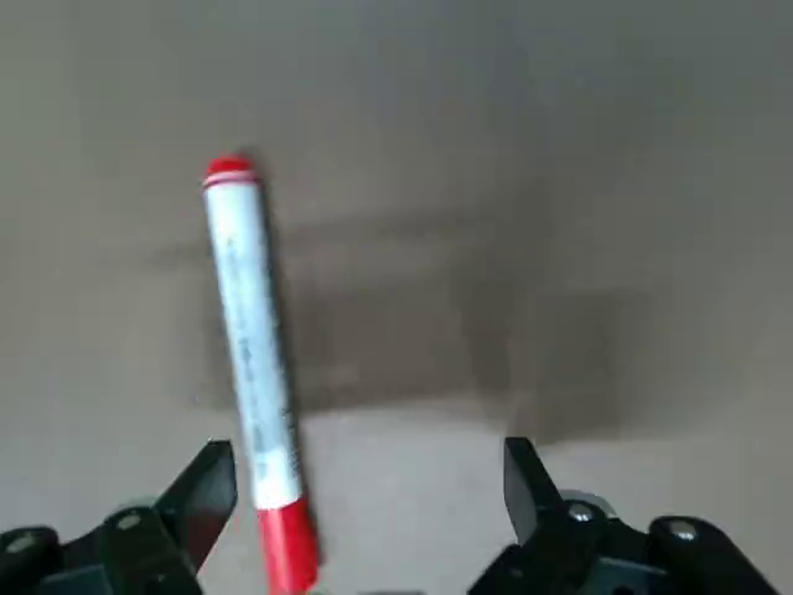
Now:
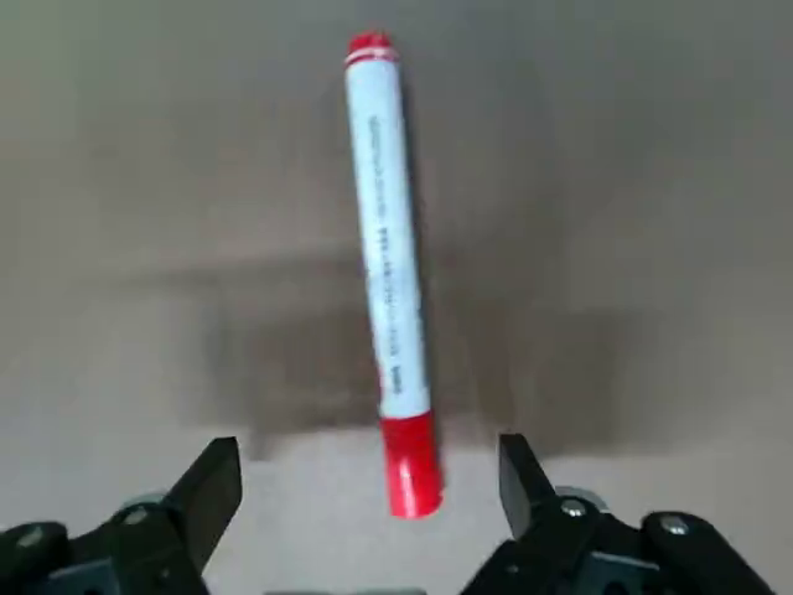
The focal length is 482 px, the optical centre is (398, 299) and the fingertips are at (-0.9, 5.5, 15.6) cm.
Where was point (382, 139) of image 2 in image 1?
[239, 254]
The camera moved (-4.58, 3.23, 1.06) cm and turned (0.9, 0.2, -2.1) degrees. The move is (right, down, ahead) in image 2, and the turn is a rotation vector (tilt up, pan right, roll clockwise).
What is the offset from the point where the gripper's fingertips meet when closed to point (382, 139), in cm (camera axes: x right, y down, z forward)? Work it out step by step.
In image 1: (239, 254)
Lens distortion: small
Without the rotation = (239, 254) rotated by (-0.9, -0.2, 2.1) degrees = (239, 256)
Parallax in x = 239 - 382 = -143 px
Pixels from centre = 239 - 398 = -159 px
Depth = (focal length · move right - pixels from centre · move ahead) / parallax = (482 · (-4.58) - (-159) · 1.06) / (-143) = (-2207.56 - (-168.54)) / (-143) = -2039.02 / (-143) = 14.3 cm
Right of the camera = (x - centre x) · depth / focal length = (382 - 398) · 14.3 / 482 = -0.5 cm
Down from the camera = (y - centre y) · depth / focal length = (139 - 299) · 14.3 / 482 = -4.7 cm
Offset = (right, down, depth) - fingertips = (-0.5, -4.7, 14.3) - (-0.9, 5.5, 15.6) = (0.4, -10.2, -1.3) cm
Would the fingertips close on that exact spot? no
